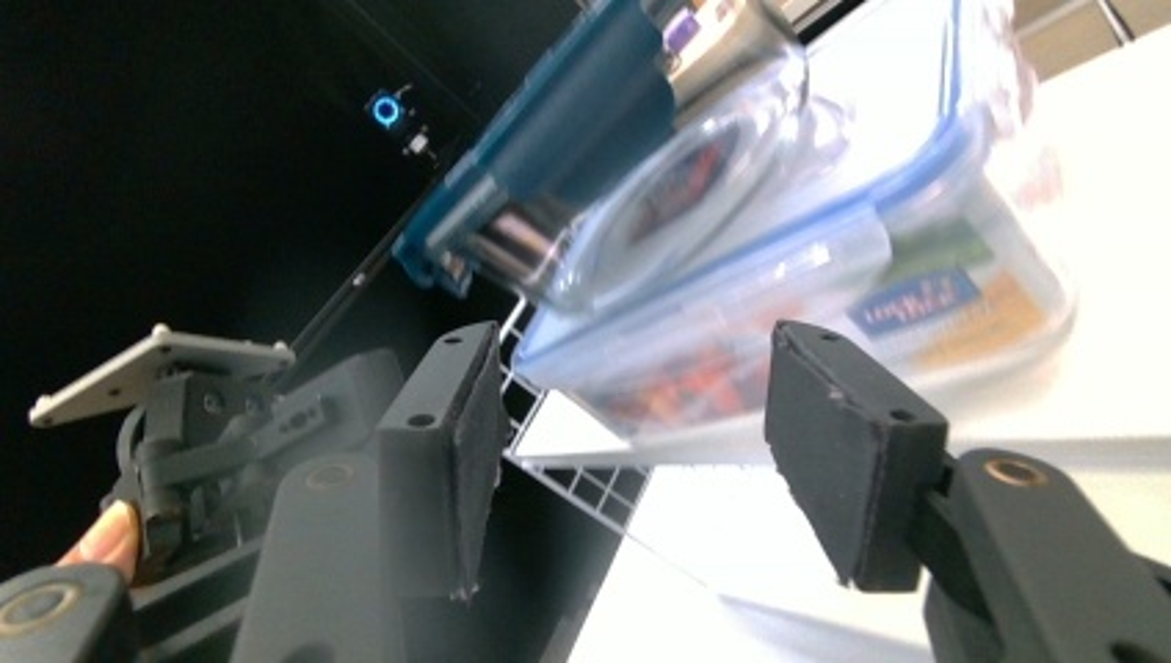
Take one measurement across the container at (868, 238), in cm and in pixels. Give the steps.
True size ≈ 14.8 cm
Opposite edges: (567, 259), (1053, 169)
Apparent size = √((1053 − 567)² + (259 − 169)²) = 494 px
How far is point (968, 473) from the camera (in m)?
0.068
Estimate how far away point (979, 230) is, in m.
0.137
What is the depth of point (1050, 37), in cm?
109.3
